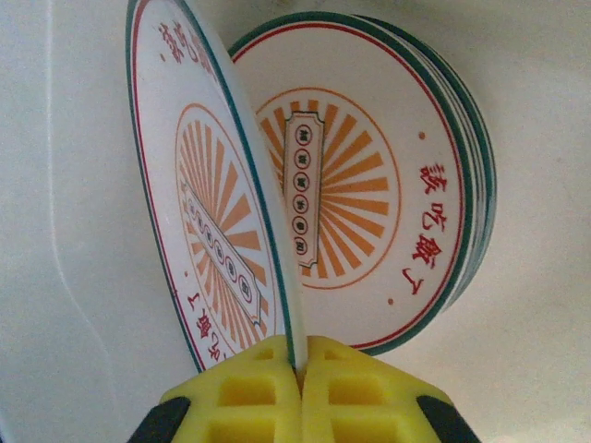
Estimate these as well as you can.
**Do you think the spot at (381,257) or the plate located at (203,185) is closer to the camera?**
plate located at (203,185)

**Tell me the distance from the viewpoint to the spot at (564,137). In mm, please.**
155

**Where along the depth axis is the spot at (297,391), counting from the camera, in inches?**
2.6

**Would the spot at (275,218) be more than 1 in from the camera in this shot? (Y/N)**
Y

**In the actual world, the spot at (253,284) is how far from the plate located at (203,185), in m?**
0.045

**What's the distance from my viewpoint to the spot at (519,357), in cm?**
18.4

